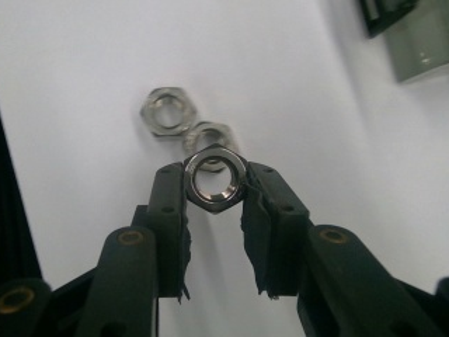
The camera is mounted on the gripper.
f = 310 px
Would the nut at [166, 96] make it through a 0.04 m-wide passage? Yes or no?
Yes
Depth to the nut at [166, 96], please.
0.129 m
